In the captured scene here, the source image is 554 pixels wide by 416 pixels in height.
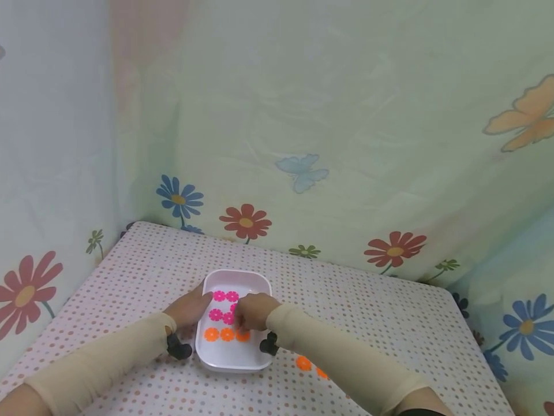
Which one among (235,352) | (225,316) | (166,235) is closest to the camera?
(235,352)

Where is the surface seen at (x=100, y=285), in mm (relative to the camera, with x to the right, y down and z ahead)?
(-439, 213, 635)

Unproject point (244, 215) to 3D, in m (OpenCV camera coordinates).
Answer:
(-0.094, 0.023, 0.780)

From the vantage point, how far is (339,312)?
2.426 feet

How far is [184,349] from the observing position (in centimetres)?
51.1

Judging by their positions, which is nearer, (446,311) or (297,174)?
(297,174)

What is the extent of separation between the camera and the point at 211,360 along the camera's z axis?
22.06 inches

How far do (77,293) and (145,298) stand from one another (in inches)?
6.26

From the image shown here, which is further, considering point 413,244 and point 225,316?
point 413,244

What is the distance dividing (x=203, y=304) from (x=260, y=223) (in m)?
0.31

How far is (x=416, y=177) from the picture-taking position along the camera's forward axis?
663 millimetres

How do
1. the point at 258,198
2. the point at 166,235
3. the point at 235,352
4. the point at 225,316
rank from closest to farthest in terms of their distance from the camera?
the point at 235,352 < the point at 225,316 < the point at 258,198 < the point at 166,235

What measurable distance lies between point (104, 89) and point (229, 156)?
29.8 centimetres

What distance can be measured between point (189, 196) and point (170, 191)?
0.07 meters

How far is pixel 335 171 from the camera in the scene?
66.0 cm

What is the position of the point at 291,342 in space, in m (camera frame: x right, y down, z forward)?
(0.023, 0.254, 0.472)

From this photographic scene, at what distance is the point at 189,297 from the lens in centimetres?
58.3

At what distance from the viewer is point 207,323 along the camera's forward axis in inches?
24.74

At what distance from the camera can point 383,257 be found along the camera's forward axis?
84.6cm

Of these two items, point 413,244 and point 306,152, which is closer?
point 306,152

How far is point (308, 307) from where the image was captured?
2.396ft

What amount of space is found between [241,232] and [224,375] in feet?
1.35

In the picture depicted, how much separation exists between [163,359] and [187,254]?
1.038 feet
